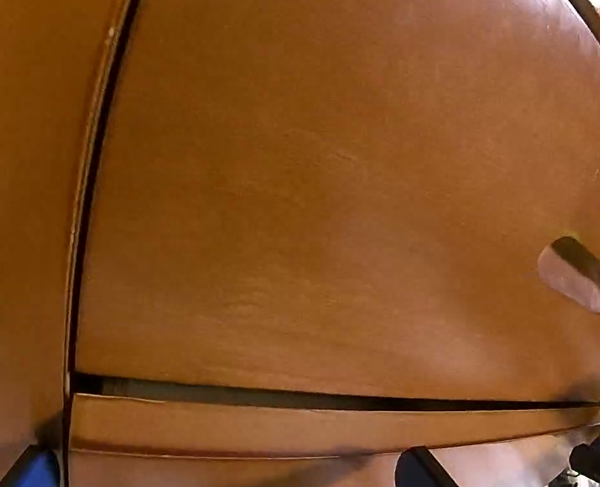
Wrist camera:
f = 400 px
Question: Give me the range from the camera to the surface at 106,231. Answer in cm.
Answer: About 6.6 centimetres from the camera.

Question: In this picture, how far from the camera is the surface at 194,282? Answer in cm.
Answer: Approximately 7.7 centimetres.

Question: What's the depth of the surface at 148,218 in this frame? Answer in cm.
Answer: Around 6.8 centimetres.

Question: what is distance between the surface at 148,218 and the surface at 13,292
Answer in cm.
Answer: 3.2 centimetres or so.

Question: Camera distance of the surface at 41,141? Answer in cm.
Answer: Around 5.5 centimetres.

